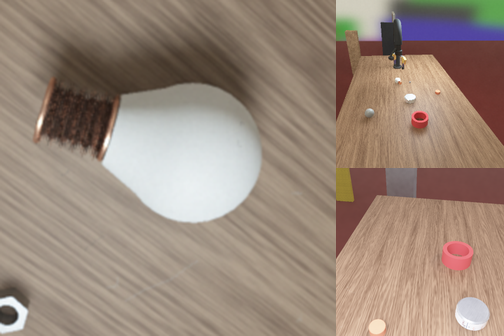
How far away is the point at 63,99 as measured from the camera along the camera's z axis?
221mm

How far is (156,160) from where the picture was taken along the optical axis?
0.709 feet

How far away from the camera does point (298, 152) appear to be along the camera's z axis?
26.8 centimetres

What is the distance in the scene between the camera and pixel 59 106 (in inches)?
8.72
